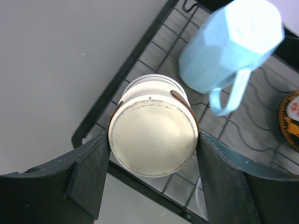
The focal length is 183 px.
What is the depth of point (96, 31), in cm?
28.1
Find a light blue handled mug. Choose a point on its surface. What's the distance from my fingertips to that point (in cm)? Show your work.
Where the fingertips would meet: pixel (153, 135), depth ≈ 14.9 cm
Light blue handled mug: pixel (229, 44), depth ≈ 16.8 cm
Ahead = object depth − fingertip depth = 16.8 − 14.9 = 1.9 cm
Right of the fingertips ≈ 7.1 cm
Down from the fingertips ≈ -8.2 cm
Straight-line distance = √(ahead² + right² + down²) = √(1.9² + 7.1² + (-8.2)²) = 11.0 cm
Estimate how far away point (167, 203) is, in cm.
21.9
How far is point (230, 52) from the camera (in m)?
0.17
